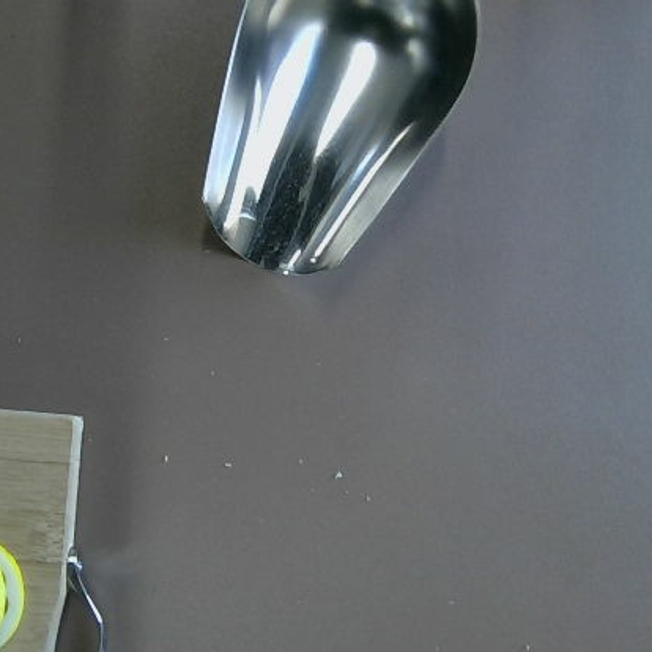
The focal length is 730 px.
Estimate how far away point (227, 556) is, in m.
0.34
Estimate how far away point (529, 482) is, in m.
0.34
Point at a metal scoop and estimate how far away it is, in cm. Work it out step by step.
Pixel: (339, 90)
Endpoints: (220, 102), (422, 146)
Size in pixels = √((422 - 220)² + (146 - 102)²) = 207 px
Actual size ≈ 8.8 cm
Distance from the camera = focal length × actual size / size in pixels = 730 × 8.8 / 207 = 31.0 cm
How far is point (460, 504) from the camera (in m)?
0.34
